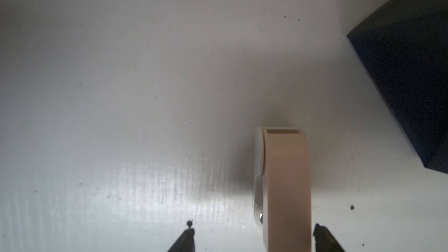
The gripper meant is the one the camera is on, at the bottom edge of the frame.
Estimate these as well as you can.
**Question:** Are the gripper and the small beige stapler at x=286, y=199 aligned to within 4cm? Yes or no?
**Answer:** yes

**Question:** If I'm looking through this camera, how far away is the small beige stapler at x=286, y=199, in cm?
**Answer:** 9.8cm

